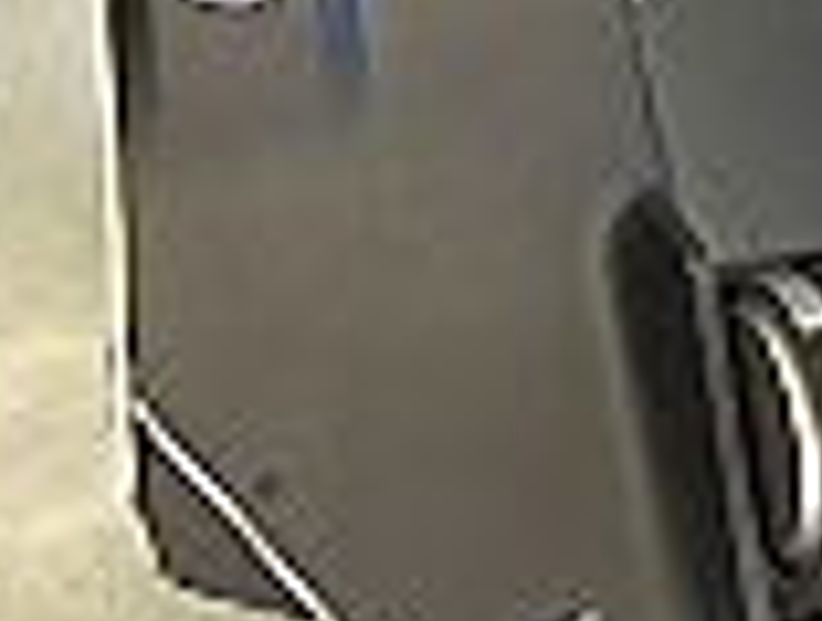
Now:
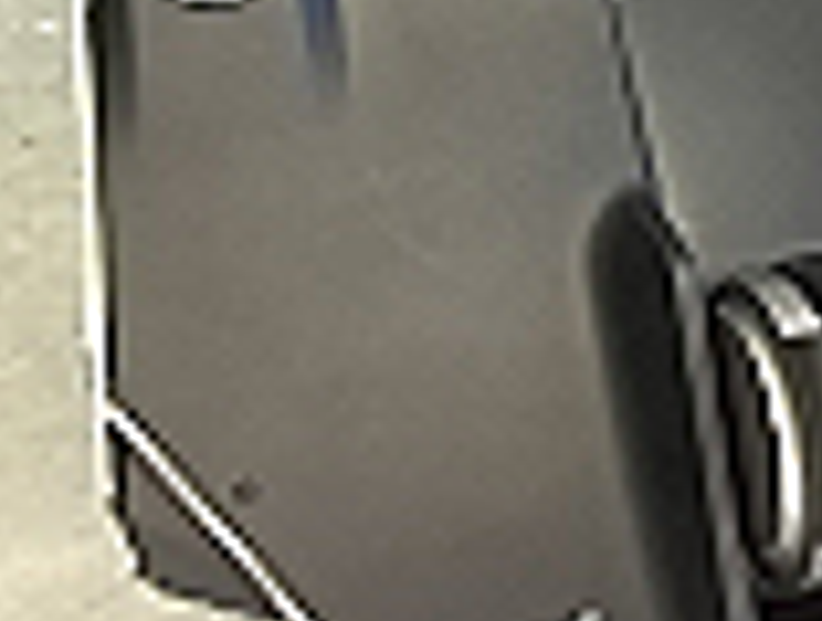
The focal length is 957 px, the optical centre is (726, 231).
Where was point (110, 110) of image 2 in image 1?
[131, 111]
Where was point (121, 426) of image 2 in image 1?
[144, 424]
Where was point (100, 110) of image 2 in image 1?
[121, 111]
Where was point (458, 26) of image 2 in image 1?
[476, 26]
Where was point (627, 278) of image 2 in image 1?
[647, 278]
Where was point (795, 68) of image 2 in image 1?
[809, 67]
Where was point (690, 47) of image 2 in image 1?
[704, 47]
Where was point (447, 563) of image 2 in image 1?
[469, 559]
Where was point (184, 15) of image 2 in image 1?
[205, 17]
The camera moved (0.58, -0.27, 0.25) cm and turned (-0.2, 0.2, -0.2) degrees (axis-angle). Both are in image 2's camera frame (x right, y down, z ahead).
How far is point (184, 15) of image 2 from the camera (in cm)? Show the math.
In image 1: (205, 17)
Lens distortion: small
Without the rotation = (205, 17) rotated by (0.2, -0.2, 0.2) degrees = (201, 11)
Shift in x = 201 - 184 = 17 px
Pixels from centre = 201 - 726 = -525 px
Depth = (focal length * move right - pixels from centre * move ahead) / shift = (957 * 0.58 - (-525) * 0.25) / 17 = (555.06 - (-131.25)) / 17 = 686.31 / 17 = 40.4 cm
